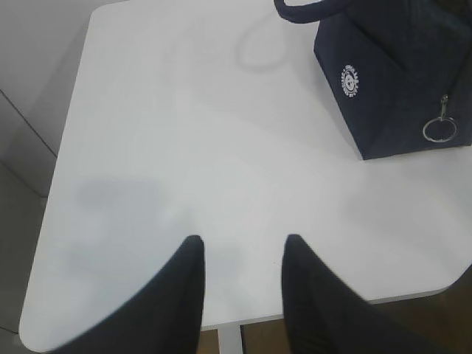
(1) Is the lunch bag @ (398, 82) still farther away than 4 inches along the line the tool tip is pointing? True or false?
Solution: true
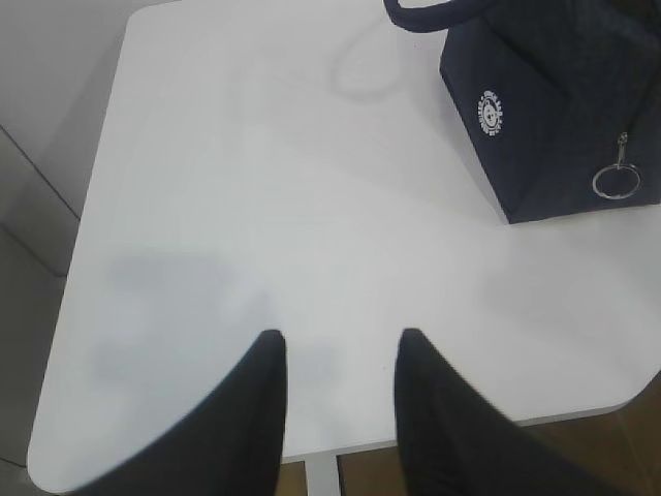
(2) Is the lunch bag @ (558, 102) still farther away than 20 inches along the line the tool tip is pointing? True or false?
Solution: false
